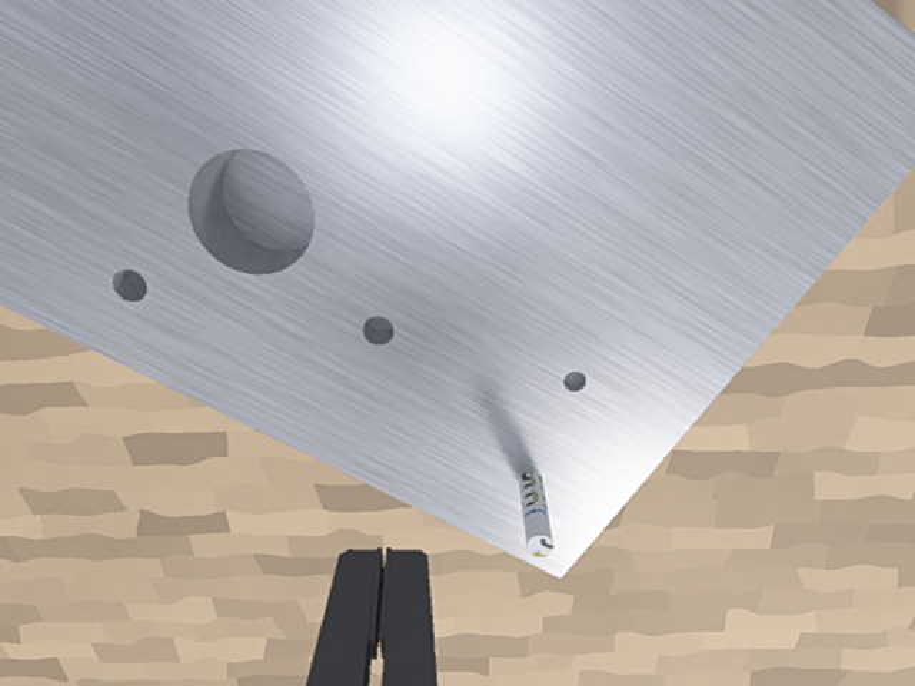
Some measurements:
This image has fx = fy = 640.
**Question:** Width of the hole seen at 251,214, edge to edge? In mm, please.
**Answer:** about 27 mm

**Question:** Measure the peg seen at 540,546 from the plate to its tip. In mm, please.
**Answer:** about 24 mm

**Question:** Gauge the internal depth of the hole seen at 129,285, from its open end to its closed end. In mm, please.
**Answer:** about 8 mm

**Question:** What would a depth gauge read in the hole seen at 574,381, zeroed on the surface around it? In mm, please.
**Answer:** about 3 mm

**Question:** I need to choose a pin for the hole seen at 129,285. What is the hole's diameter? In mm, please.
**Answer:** about 8 mm

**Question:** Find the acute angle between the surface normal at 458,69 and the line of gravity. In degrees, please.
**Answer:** about 0°

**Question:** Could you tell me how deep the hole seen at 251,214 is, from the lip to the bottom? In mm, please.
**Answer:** about 21 mm

